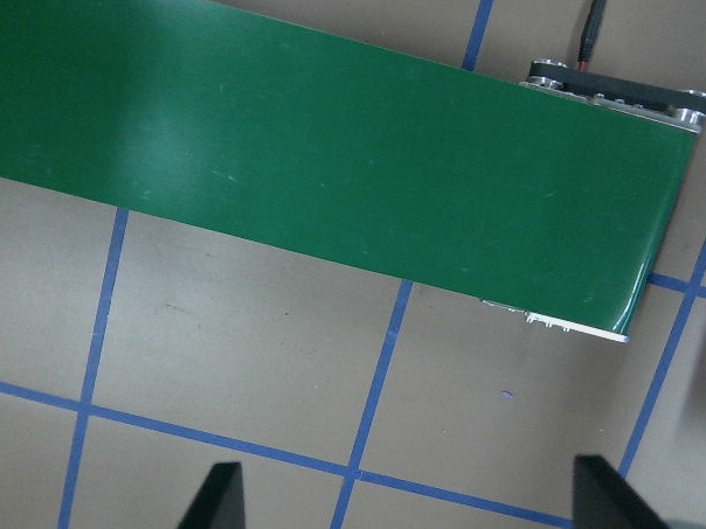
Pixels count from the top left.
Prompt: Depth to the belt at (339, 153), please. Roughly is fine.
Response: Estimated at 37 centimeters.

Prompt: How far apart are the belt at (339, 153) and point (511, 283) in real space, point to point? Roughly is fine.
Response: My estimate is 15 centimeters.

Prompt: how far away is point (606, 289) from point (379, 354)
Roughly is fine.
Response: Close to 19 centimeters.

